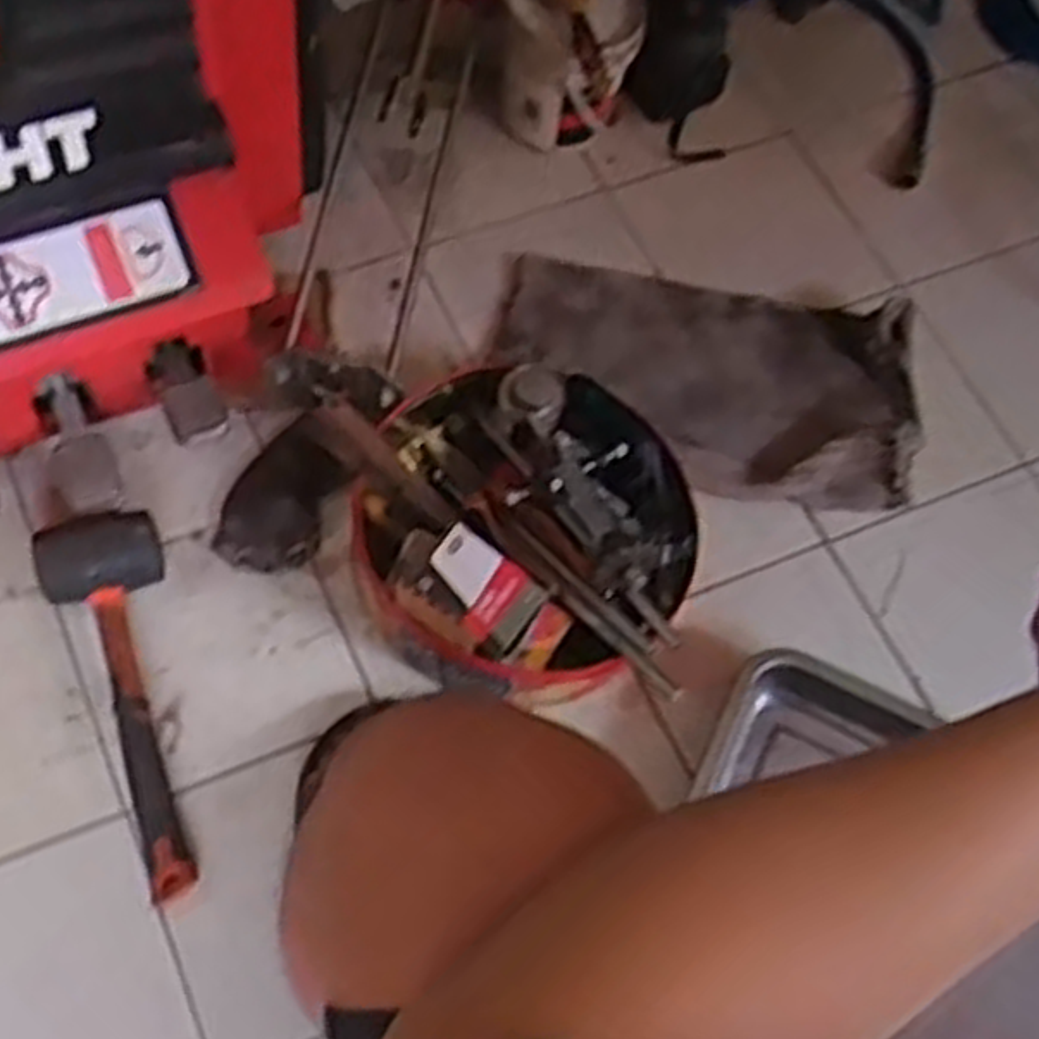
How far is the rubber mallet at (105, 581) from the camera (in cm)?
91.6
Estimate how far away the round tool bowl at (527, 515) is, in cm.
95.8
